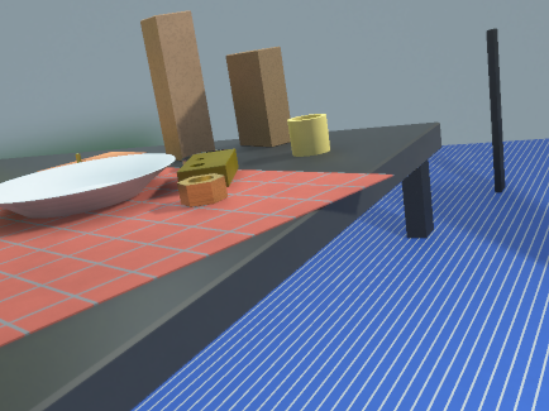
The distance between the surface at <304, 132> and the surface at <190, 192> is 6.8 in.
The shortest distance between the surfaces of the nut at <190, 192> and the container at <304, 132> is 5.4 in.
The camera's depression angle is 14 degrees.
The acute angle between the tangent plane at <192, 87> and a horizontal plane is 90 degrees.
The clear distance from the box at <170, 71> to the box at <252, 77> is 1.5 in.
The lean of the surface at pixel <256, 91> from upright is 0 degrees.
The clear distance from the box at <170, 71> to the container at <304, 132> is 4.5 in.
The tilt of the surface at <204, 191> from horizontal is 90 degrees.
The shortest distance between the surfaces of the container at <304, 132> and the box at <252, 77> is 2.3 in.
